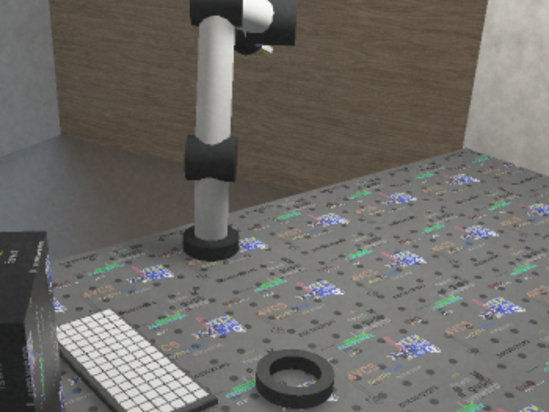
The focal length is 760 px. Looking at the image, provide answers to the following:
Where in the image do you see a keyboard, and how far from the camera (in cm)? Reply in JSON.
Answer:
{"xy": [130, 373], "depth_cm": 107.5}

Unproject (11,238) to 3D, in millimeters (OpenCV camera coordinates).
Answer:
(-305, 38, 861)

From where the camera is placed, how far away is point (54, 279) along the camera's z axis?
53.18 inches

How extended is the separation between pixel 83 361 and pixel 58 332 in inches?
3.68

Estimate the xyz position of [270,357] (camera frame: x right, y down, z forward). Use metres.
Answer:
(-0.006, 0.227, 1.119)

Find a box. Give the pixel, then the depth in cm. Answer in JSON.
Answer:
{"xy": [19, 383], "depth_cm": 72.6}

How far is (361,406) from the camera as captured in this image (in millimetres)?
1063

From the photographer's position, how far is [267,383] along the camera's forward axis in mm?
1062

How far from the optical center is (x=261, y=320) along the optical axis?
4.133 feet

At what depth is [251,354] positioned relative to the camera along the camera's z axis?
1.17 m

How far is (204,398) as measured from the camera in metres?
1.04

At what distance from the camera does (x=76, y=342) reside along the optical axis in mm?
1141

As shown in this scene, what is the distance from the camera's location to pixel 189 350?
116.8cm
